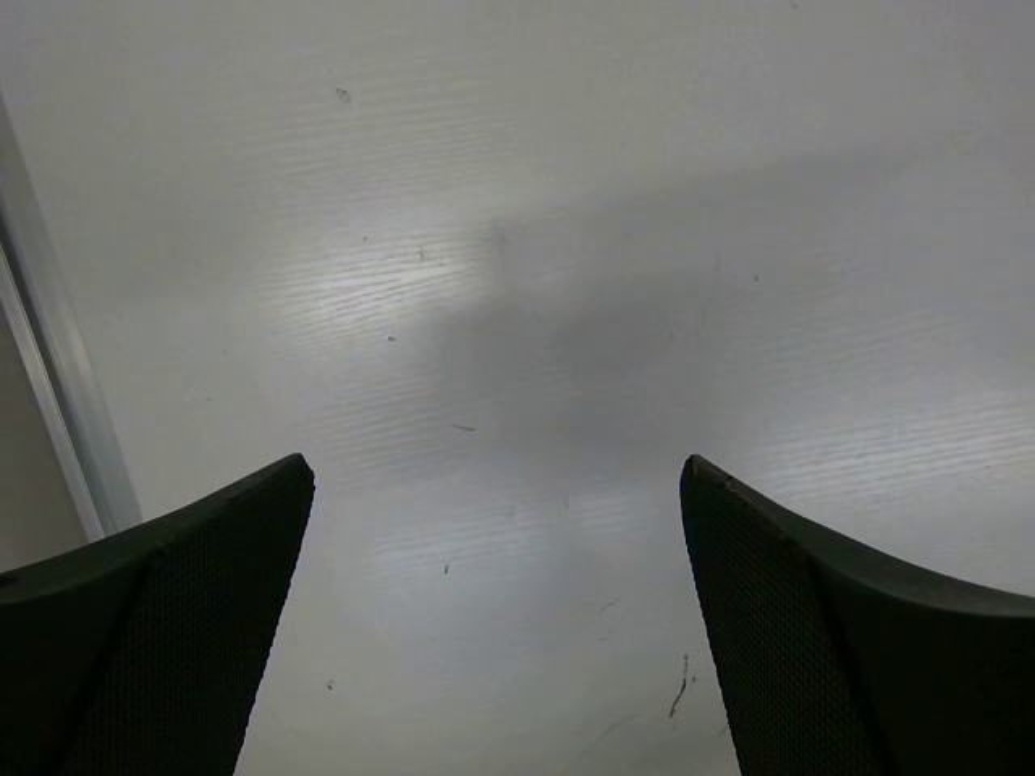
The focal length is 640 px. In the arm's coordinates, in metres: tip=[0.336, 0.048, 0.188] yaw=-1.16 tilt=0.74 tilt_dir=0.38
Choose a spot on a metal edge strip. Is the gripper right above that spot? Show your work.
Metal edge strip: pixel (38, 306)
Where the gripper would land: (498, 377)
Offset right in the picture ≈ -0.230 m
Offset up in the picture ≈ 0.036 m
Picture right, in the arm's axes = (cos(yaw), sin(yaw)) = (cos(-1.16), sin(-1.16)) = (0.399, -0.917)
Picture up, in the arm's axes = (-sin(yaw), cos(yaw)) = (0.917, 0.399)
Move = offset right × picture right + offset up × picture up = -0.230 × (0.399, -0.917) + 0.036 × (0.917, 0.399) = (-0.059, 0.225) m
Target = tip + move = (0.336, 0.048) + (-0.059, 0.225) = (0.277, 0.273) m
Length of the move = √((-0.059)² + 0.225²) = 0.233 m
Lined up (within 0.02 m)? 0.233 ≥ 0.02, so no
